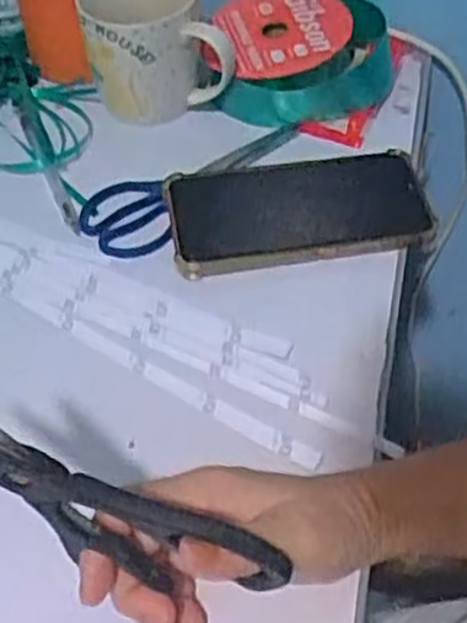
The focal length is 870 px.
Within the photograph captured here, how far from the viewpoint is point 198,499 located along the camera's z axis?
1.240ft

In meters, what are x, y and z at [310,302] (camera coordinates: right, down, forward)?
(0.047, -0.005, 0.534)

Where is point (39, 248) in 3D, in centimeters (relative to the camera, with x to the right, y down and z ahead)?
(-12.7, -4.1, 56.4)

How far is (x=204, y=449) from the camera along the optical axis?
47.1cm

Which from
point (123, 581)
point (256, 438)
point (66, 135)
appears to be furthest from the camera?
point (66, 135)

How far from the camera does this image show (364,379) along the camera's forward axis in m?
0.491

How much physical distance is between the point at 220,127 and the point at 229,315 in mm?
191

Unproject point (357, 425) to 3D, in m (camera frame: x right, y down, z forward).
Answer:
(0.067, 0.062, 0.473)

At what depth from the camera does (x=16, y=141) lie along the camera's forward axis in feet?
2.084

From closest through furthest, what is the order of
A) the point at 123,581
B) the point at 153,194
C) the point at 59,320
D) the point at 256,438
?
the point at 123,581 → the point at 256,438 → the point at 59,320 → the point at 153,194

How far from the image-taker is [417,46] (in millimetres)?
677

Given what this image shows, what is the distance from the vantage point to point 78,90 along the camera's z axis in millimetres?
662

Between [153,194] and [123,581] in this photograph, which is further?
[153,194]

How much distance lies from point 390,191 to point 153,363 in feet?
0.699

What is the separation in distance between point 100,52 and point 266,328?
0.780 feet

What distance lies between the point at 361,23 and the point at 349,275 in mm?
211

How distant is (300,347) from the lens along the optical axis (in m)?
0.508

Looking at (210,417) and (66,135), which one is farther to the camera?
(66,135)

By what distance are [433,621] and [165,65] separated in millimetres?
413

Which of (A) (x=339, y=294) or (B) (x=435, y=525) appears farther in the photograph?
(A) (x=339, y=294)

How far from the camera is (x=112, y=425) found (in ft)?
1.598

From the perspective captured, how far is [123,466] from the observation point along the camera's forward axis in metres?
0.473

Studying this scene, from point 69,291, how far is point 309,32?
0.266 meters
